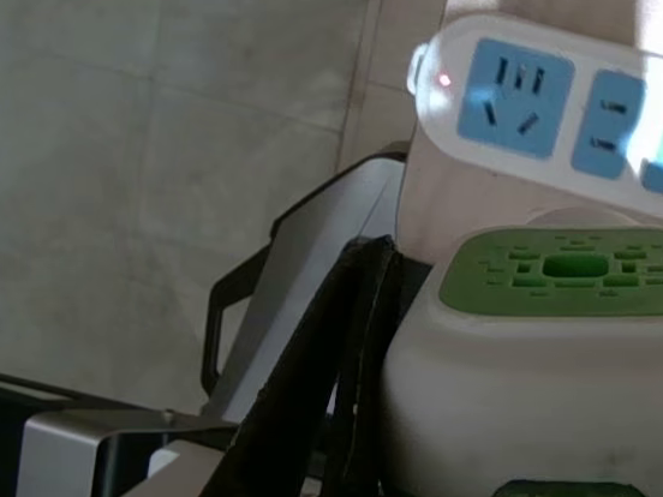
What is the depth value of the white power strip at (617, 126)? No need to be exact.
Approx. 26 cm
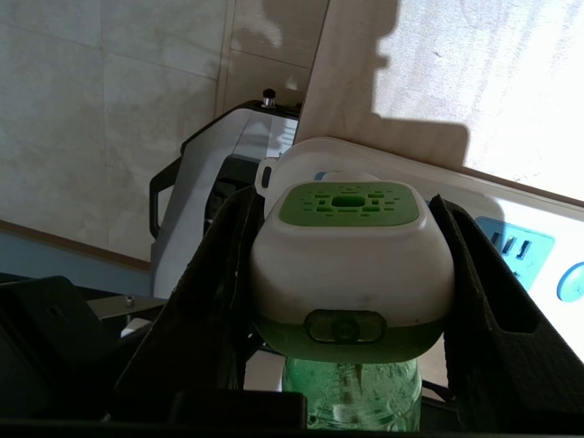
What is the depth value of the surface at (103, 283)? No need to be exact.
Approx. 135 cm
